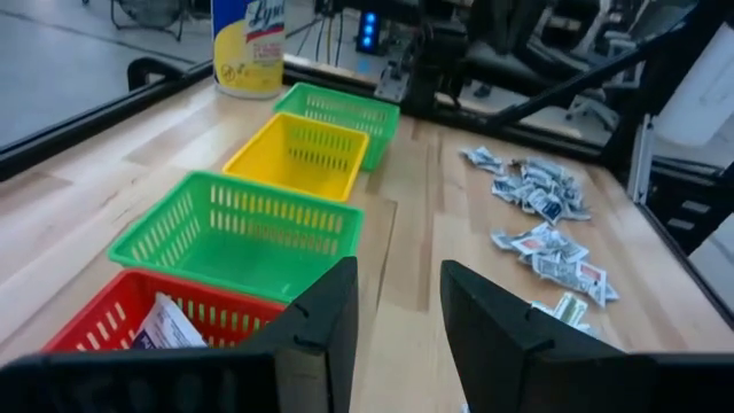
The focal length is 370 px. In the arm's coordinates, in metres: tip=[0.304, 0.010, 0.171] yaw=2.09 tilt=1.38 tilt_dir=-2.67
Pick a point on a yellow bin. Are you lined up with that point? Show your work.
Yellow bin: pixel (302, 156)
Spot straight below the gripper: below the picture
Error right in the picture ≈ -0.069 m
Error up in the picture ≈ 0.343 m
Picture right, in the arm's axes = (cos(yaw), sin(yaw)) = (cos(2.09), sin(2.09)) = (-0.496, 0.868)
Picture up, in the arm's axes = (-sin(yaw), cos(yaw)) = (-0.868, -0.496)
Move = error right · picture right + error up · picture up = -0.069 · (-0.496, 0.868) + 0.343 · (-0.868, -0.496) = (-0.264, -0.230) m
Goal = tip + move = (0.304, 0.010) + (-0.264, -0.230) = (0.040, -0.220) m
Distance to move = √((-0.264)² + (-0.230)²) = 0.350 m
Lined up (within 0.02 m)? 0.350 ≥ 0.02, so no
